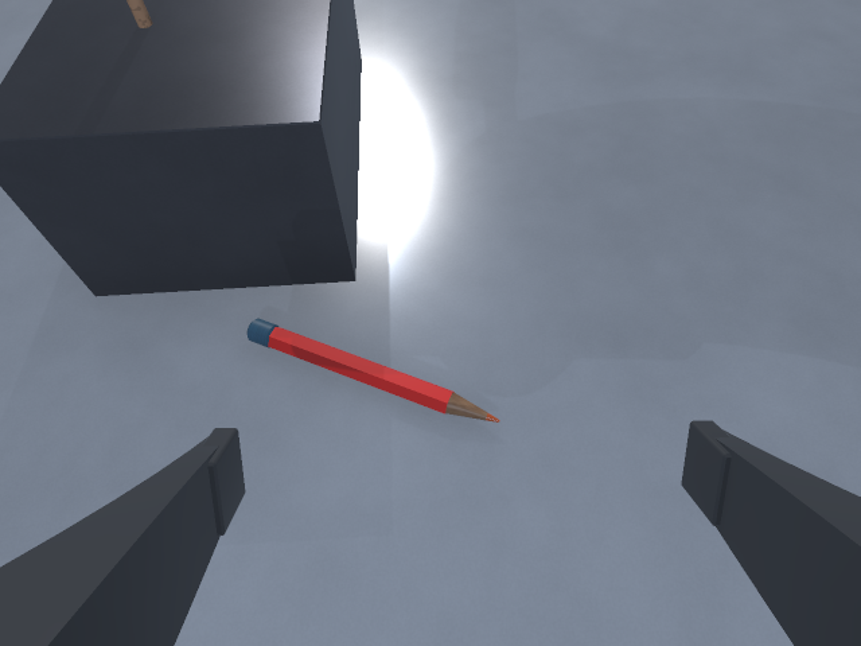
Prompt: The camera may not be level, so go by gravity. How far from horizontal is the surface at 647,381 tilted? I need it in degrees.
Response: 0°

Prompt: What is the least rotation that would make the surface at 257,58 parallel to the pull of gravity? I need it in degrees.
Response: 90°

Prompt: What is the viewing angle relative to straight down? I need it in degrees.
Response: 34°

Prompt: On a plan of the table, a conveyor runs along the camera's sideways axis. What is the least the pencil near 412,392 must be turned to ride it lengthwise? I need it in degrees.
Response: 23°

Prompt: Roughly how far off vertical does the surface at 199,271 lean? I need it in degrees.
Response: 0°

